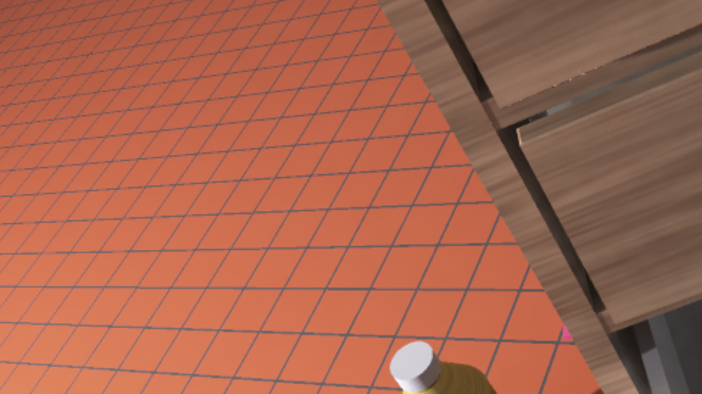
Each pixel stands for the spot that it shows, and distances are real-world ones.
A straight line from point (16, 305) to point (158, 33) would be 0.6 metres long.
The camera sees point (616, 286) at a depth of 0.5 metres.
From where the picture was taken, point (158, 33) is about 1.7 metres away.
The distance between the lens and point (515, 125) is 0.5 metres.
